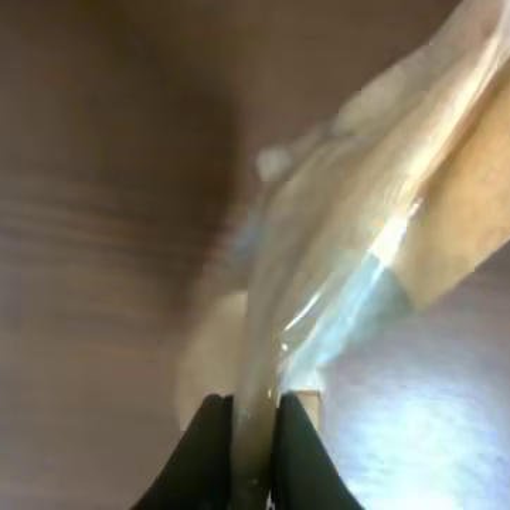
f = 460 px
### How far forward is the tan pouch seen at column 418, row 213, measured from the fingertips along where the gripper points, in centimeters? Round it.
20 cm.

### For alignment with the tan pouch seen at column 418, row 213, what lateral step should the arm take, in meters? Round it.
Right 0.11 m.

